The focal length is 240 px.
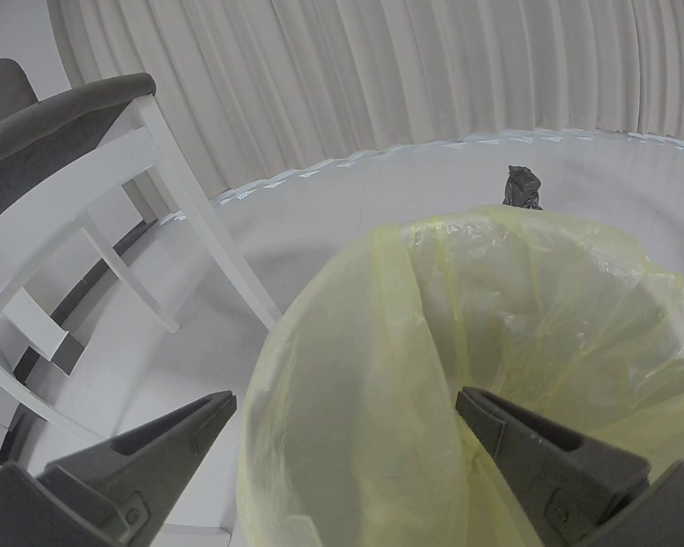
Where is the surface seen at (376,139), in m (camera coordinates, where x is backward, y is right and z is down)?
(-1.090, 0.167, -0.653)

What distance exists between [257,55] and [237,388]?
1363 millimetres

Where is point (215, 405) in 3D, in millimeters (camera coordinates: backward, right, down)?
(-80, -49, 51)

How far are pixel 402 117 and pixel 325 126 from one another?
14.84 inches

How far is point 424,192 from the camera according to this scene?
71.6 centimetres

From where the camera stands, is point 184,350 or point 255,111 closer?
point 184,350

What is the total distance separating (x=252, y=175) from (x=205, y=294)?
946mm

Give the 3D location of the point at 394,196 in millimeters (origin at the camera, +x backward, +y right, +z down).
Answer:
(-746, 167, -244)

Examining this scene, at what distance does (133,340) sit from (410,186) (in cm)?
102.0

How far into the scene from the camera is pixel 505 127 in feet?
3.030

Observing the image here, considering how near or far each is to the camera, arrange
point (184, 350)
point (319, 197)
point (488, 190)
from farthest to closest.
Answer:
point (319, 197) → point (488, 190) → point (184, 350)

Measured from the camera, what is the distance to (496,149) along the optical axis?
0.849 metres

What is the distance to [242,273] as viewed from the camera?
1.044 feet

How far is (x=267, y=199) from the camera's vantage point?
3.625 feet

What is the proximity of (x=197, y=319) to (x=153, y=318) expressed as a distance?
0.231m

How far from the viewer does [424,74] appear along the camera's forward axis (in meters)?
0.857

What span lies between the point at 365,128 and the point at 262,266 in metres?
0.870

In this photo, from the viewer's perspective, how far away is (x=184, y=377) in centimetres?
43.2

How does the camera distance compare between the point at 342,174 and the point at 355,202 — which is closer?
the point at 355,202

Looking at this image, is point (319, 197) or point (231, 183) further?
point (231, 183)

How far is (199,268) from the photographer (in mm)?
780

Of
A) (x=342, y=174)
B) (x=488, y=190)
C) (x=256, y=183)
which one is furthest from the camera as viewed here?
(x=256, y=183)

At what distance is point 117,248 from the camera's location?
1308 millimetres
